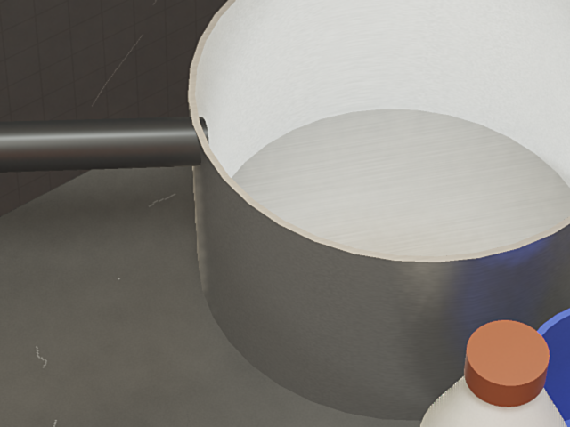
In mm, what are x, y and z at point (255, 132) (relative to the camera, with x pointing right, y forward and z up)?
(-15, 1134, 39)

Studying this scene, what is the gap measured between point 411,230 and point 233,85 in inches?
4.37

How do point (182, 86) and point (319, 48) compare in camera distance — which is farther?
point (182, 86)

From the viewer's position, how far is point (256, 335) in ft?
3.422

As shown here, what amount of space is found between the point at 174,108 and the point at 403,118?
1.453 feet

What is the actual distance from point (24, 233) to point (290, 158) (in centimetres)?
13.7

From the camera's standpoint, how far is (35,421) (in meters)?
1.041

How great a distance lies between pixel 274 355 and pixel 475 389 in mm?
214

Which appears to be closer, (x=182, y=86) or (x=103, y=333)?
(x=103, y=333)

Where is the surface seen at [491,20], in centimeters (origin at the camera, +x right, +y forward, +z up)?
(9.9, 111.0, 9.2)

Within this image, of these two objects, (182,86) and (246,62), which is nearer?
(246,62)

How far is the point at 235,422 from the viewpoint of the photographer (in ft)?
3.418

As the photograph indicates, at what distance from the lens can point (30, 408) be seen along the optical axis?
104.5cm

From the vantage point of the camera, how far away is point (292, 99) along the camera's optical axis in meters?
1.140

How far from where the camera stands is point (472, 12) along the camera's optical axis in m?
1.110

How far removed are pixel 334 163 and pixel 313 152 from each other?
1.3 cm

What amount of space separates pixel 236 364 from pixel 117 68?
0.490m

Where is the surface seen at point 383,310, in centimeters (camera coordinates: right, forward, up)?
(4.2, 98.4, -4.1)

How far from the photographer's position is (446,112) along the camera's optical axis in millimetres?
1164

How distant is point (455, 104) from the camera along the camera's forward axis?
1.158 m

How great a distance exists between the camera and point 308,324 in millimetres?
1008
